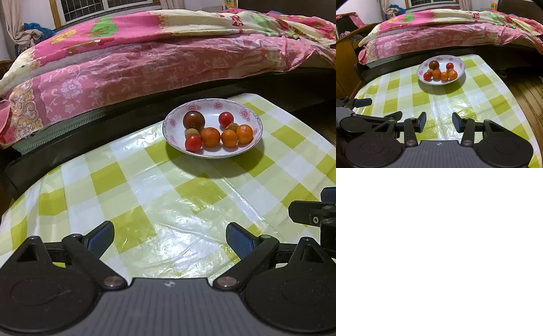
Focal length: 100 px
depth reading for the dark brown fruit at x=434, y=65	0.36m.
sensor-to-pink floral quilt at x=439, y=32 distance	0.36m.
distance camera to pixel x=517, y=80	0.67m.
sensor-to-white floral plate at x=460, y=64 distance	0.36m.
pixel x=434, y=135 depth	0.22m.
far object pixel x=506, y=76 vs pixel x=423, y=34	Pixel x=506, y=76.
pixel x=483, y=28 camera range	0.36m.
